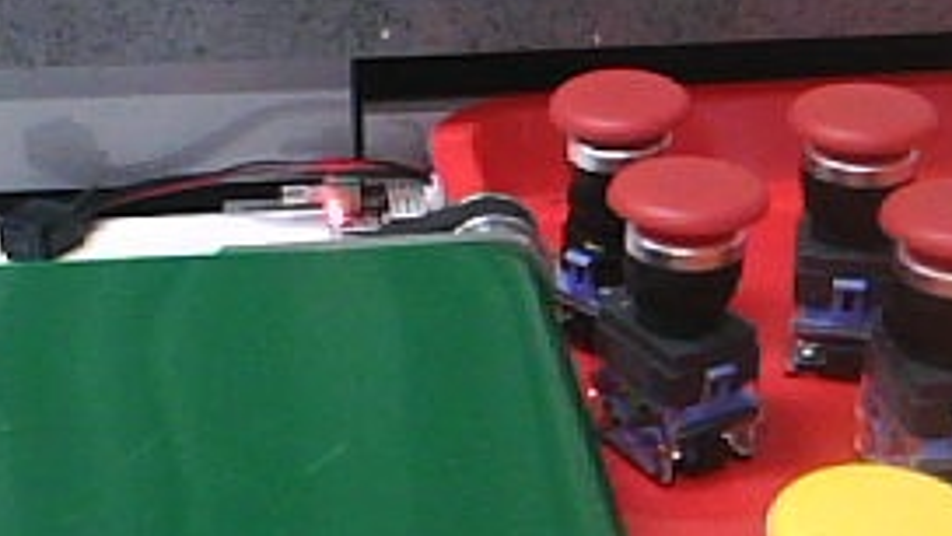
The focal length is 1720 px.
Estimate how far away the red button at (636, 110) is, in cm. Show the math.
Real span ≈ 3.6 cm
Edge pixels: (551, 110), (687, 110)
Span in the image = 687 − 551 = 136 px
Distance = focal length × real span / span in the image = 1720 × 3.6 / 136 = 45.5 cm
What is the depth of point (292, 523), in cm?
31.8
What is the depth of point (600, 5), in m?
0.56
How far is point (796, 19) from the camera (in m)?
0.56
